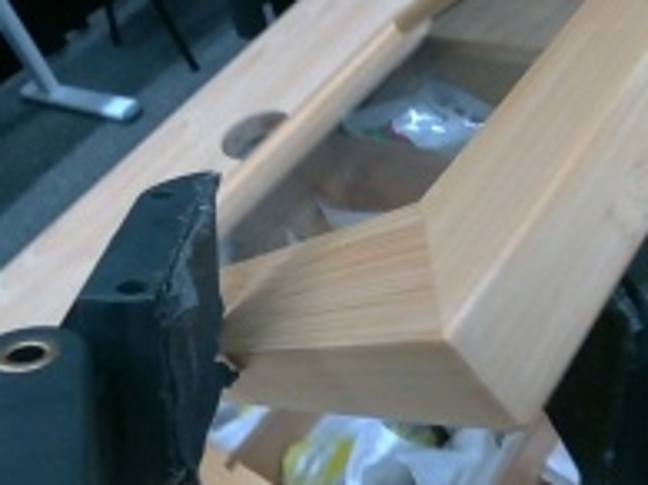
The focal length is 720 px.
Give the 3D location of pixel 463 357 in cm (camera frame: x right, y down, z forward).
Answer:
(1.3, 1.1, 6.7)

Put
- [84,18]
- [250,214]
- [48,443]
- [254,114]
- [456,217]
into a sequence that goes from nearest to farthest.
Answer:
1. [48,443]
2. [456,217]
3. [250,214]
4. [254,114]
5. [84,18]

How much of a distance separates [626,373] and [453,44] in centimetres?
27.5

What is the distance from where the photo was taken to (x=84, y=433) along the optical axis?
6.2 cm

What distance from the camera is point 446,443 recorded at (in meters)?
0.22

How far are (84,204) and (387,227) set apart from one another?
40.5cm

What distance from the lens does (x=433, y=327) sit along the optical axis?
0.228ft

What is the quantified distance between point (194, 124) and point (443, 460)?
0.35 m

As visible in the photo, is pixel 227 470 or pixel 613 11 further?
pixel 227 470

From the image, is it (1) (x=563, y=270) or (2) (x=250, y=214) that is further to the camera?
(2) (x=250, y=214)

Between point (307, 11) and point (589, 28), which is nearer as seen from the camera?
point (589, 28)

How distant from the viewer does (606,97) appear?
0.08 metres

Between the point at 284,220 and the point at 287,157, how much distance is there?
0.096 ft

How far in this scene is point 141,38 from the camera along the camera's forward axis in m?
2.22

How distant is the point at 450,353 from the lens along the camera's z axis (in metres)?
0.07

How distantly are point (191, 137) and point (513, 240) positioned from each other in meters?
0.44

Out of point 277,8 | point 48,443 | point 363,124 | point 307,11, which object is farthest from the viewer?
point 277,8

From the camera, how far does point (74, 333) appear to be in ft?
0.25

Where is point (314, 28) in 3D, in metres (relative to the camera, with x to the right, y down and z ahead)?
(-0.008, -0.163, 0.550)

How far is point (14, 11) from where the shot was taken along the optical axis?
2125 mm

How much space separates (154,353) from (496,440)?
0.498 feet

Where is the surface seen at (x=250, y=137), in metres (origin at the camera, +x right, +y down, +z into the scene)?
(-0.048, -0.068, 0.469)

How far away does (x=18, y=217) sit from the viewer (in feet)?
5.61
